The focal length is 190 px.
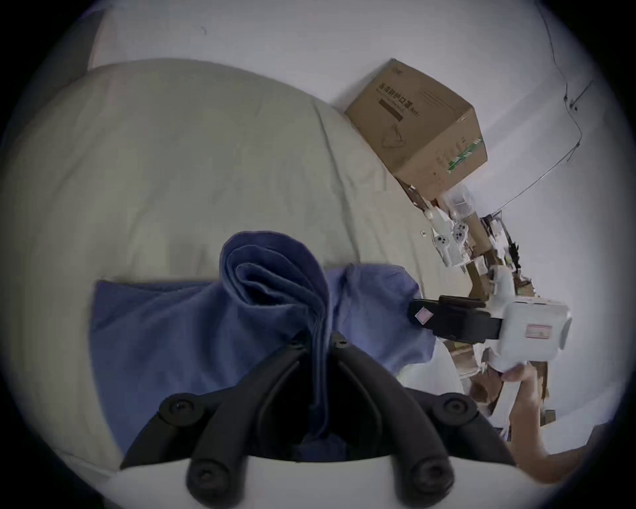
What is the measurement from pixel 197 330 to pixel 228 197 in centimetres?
16.1

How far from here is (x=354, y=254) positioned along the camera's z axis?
0.984ft

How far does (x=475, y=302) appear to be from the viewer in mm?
169

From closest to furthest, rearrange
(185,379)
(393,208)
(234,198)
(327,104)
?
(185,379), (234,198), (393,208), (327,104)

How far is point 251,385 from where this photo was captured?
0.06 m

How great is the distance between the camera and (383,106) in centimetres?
73.2

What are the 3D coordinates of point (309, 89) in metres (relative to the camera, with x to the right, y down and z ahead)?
(-0.048, -0.904, 0.768)

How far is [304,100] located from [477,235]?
1.62 m

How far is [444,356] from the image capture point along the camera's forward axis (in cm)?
29.4

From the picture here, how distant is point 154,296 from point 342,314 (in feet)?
0.62

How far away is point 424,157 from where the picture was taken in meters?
0.67

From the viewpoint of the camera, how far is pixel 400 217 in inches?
20.35

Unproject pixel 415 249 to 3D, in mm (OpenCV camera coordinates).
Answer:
(268, -16, 473)

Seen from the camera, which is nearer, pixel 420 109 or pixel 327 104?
pixel 420 109

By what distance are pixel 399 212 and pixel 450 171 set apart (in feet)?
1.99

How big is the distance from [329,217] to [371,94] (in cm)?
100.1

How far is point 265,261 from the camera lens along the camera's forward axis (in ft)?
0.37

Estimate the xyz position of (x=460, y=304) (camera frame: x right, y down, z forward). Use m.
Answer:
(0.170, 0.058, 0.179)

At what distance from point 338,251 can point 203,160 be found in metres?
0.24

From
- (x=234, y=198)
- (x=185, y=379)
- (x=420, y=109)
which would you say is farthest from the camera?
(x=420, y=109)

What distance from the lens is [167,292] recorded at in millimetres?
126

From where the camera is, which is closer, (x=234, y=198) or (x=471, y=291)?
(x=234, y=198)

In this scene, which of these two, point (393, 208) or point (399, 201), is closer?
point (393, 208)
